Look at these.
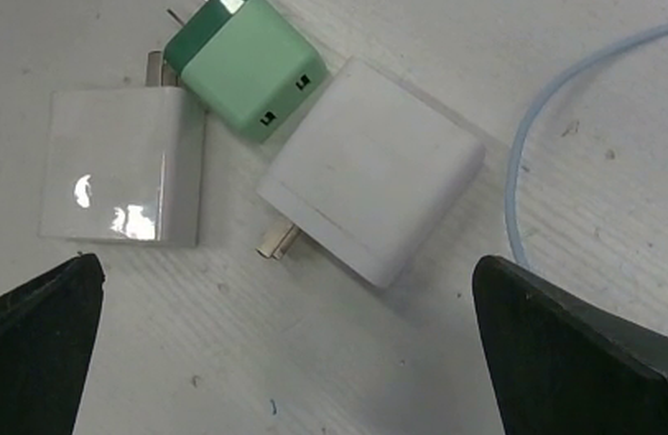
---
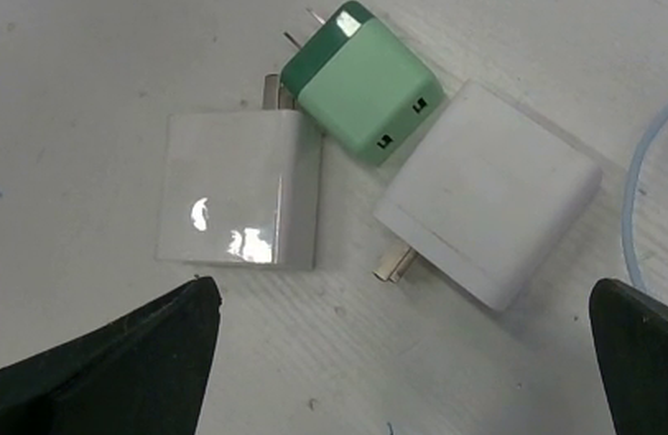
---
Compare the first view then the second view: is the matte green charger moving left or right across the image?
Right.
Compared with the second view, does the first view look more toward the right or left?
Right.
